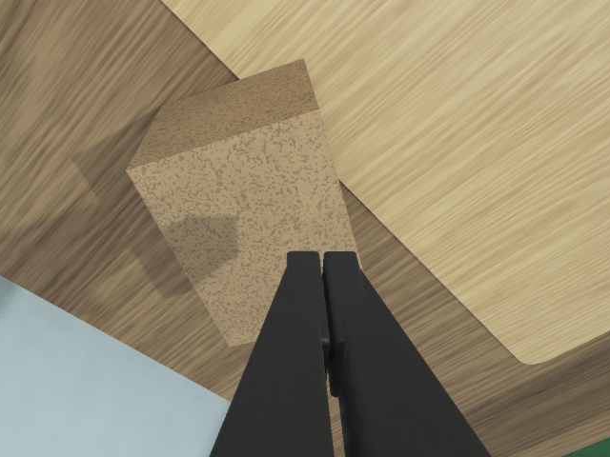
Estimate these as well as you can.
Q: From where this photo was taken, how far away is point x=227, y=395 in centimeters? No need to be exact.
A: 32 cm.
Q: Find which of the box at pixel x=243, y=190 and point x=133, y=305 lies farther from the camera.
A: Point x=133, y=305.
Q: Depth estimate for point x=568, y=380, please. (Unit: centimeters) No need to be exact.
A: 34 cm.
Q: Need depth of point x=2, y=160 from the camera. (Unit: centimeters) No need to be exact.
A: 21 cm.
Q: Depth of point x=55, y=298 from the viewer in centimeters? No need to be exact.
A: 26 cm.
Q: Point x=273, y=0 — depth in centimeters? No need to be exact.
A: 18 cm.
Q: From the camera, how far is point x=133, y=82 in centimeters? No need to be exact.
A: 19 cm.
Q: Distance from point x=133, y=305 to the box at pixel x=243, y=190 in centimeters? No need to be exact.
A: 16 cm.
